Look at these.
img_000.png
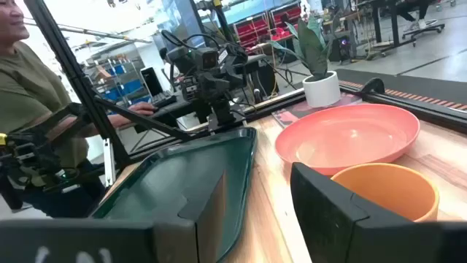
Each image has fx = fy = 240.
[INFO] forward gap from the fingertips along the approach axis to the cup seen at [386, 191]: 3.5 in
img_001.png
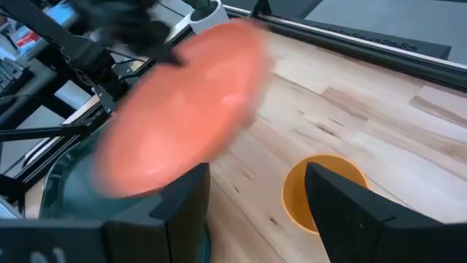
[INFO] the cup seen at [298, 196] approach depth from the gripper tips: 4.8 in
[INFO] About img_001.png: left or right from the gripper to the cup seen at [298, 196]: right
